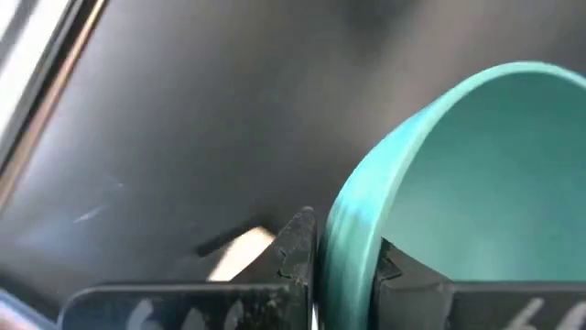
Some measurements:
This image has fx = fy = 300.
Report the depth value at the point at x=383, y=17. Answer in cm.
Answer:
Roughly 35.5 cm from the viewpoint.
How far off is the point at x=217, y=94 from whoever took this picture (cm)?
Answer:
Approximately 37.5 cm.
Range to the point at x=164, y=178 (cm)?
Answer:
The point at x=164, y=178 sits about 38.3 cm away.
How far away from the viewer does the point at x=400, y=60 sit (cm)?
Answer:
Roughly 35.4 cm.
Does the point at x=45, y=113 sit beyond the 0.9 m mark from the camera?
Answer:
No.
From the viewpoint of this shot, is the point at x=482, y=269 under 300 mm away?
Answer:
Yes.
